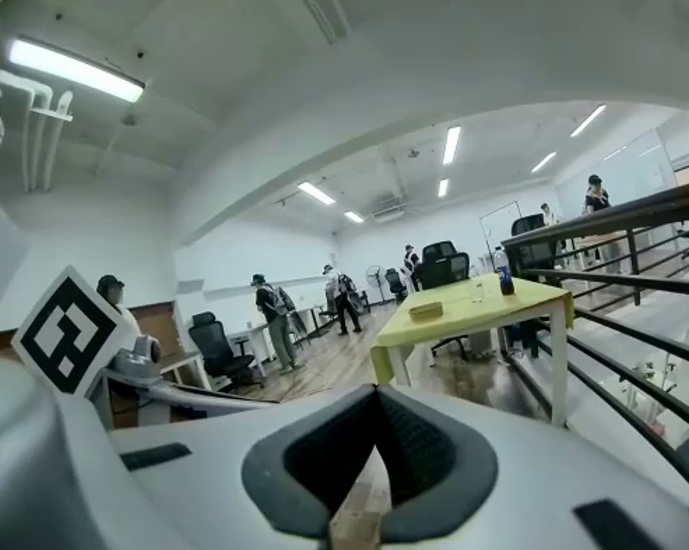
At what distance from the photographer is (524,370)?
1065 millimetres

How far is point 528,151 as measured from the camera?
3.77 m

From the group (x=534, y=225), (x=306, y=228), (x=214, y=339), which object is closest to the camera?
(x=534, y=225)

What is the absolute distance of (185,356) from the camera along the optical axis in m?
2.31

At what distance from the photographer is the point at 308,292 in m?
5.59

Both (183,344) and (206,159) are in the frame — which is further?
(183,344)

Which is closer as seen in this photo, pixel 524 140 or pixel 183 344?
pixel 183 344

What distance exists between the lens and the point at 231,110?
6.390 feet

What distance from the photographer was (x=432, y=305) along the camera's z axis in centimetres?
96.1

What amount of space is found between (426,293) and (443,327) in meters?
0.95

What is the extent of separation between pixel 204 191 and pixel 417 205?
4.84m

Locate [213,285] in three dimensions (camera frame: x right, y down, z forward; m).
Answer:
(-2.234, 0.160, 3.366)

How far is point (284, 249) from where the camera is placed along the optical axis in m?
5.20

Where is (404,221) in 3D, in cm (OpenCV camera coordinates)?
(162.5, -149.5, 555.0)

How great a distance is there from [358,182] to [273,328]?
3.88 meters

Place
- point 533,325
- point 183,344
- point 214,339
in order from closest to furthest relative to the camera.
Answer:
point 533,325 → point 183,344 → point 214,339

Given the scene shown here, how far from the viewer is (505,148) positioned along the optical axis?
12.732 ft

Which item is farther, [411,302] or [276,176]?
[276,176]

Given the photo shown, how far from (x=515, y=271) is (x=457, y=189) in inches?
179.50

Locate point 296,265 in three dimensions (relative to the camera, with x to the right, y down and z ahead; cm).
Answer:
(-123.4, -23.9, 548.5)

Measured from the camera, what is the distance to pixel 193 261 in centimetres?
283.0

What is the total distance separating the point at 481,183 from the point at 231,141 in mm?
5497

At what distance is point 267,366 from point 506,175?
7.08 meters
